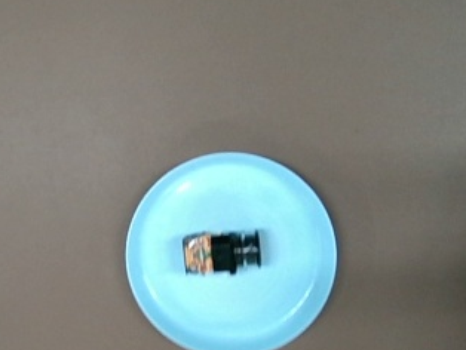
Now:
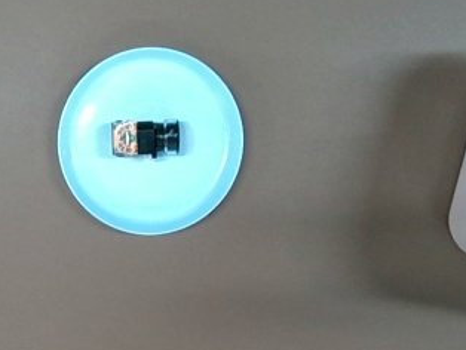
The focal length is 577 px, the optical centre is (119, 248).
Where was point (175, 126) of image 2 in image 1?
[255, 239]
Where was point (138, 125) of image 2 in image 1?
[213, 240]
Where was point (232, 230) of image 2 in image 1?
[330, 346]
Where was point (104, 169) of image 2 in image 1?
[177, 287]
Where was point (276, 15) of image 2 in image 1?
[366, 101]
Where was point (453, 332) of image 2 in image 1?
out of view
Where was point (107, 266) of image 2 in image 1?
out of view
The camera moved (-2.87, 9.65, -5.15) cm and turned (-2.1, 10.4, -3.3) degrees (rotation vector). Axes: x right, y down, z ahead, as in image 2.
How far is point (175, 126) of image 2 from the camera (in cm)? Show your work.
In image 1: (255, 239)
Lens distortion: small
Corrected for the turn = (255, 239) rotated by (2.1, -10.4, 3.3) degrees = (149, 223)
Disparity in y = 223 - 126 = 97 px
Pixels from centre = 223 - 248 = -25 px
Depth = (focal length × move down - pixels from centre × move ahead) / disparity = (577 × 9.65 - (-25) × (-5.15)) / 97 = (5568.05 - 128.75) / 97 = 5439.3 / 97 = 56.1 cm
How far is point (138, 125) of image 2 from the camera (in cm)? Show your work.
In image 1: (213, 240)
Lens distortion: small
Corrected for the turn = (213, 240) rotated by (2.1, -10.4, 3.3) degrees = (108, 221)
Disparity in y = 221 - 125 = 96 px
Pixels from centre = 221 - 248 = -27 px
Depth = (focal length × move down - pixels from centre × move ahead) / disparity = (577 × 9.65 - (-27) × (-5.15)) / 96 = (5568.05 - 139.05) / 96 = 5429 / 96 = 56.6 cm
